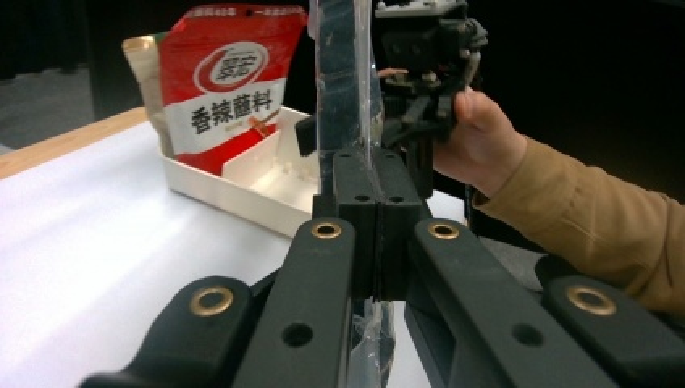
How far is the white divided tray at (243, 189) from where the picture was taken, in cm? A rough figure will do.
37 centimetres
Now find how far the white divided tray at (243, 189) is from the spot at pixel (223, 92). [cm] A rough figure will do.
11 centimetres
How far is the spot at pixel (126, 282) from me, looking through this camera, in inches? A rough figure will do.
12 inches
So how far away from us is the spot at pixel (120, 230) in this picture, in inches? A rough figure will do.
14 inches
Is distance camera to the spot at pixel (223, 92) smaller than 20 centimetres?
no
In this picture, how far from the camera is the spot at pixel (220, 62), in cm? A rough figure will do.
35 centimetres
